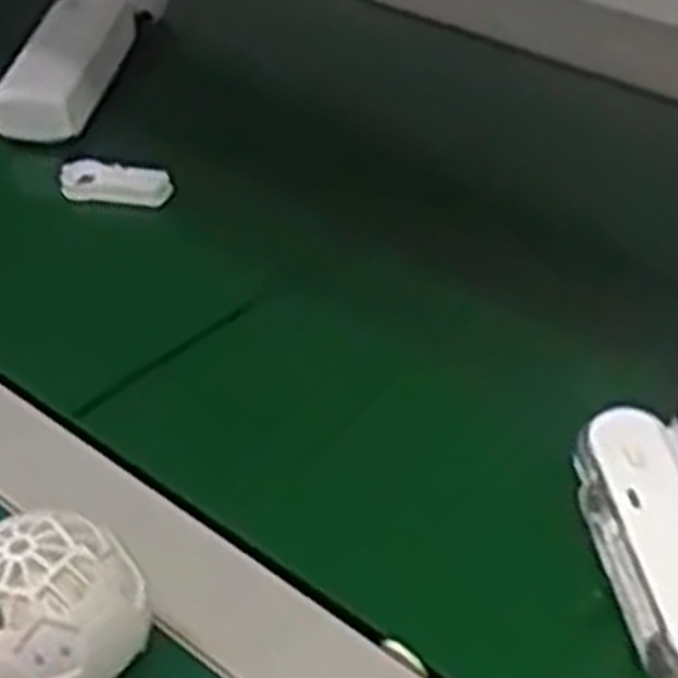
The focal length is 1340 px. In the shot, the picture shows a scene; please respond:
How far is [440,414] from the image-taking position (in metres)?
0.996

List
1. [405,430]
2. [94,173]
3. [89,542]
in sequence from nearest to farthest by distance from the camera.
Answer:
1. [89,542]
2. [94,173]
3. [405,430]

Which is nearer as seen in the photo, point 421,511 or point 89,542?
point 89,542

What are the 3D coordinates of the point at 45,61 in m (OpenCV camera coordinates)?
(-0.166, -0.156, 0.756)

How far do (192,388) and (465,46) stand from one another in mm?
283

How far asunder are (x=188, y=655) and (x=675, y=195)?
62.7cm

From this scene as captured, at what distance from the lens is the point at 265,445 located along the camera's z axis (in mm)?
932

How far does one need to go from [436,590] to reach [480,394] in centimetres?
15.1

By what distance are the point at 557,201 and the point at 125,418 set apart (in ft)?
1.115

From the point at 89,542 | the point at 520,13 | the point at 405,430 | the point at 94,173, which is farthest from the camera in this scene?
the point at 405,430

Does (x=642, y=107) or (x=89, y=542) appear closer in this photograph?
(x=89, y=542)

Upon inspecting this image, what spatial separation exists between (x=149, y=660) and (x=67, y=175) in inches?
12.34

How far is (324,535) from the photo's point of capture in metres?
0.973

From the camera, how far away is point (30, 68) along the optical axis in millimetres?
742

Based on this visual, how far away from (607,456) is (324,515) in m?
0.542

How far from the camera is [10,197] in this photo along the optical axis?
0.684 meters

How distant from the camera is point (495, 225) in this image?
957 mm

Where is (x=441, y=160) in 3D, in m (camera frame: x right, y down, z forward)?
(0.070, -0.121, 0.917)

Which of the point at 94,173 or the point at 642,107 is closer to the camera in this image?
the point at 94,173

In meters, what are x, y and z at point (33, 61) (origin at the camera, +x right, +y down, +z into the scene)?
(-0.169, -0.154, 0.744)

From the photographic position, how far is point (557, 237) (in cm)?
97.2

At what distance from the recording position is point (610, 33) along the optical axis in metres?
0.885

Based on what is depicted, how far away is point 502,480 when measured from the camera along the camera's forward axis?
1.010 meters
